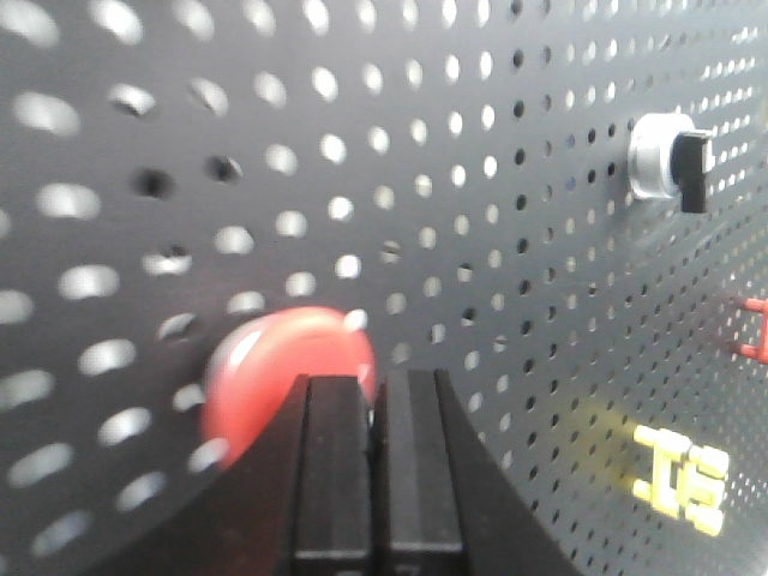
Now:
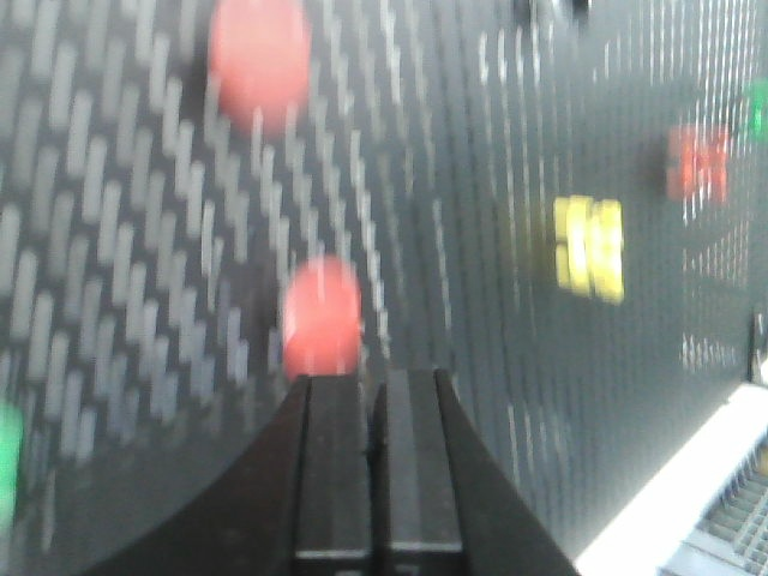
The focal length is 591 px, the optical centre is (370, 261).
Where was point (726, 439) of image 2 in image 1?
out of view
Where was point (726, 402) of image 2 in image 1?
out of view
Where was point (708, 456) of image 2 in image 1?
out of view
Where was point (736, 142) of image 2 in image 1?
out of view
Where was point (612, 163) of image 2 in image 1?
[691, 350]
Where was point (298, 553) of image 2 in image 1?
on the gripper
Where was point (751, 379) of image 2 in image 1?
out of view
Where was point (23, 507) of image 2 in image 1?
out of view
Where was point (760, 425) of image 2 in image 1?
out of view
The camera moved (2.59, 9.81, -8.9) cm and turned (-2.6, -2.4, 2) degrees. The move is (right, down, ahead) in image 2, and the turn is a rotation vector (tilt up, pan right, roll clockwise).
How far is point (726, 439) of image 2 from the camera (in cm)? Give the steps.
Match in image 1: out of view, so can't triangulate
Estimated depth ≈ 63.2 cm
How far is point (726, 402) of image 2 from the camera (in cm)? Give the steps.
Match in image 1: out of view, so can't triangulate
Estimated depth ≈ 65.6 cm
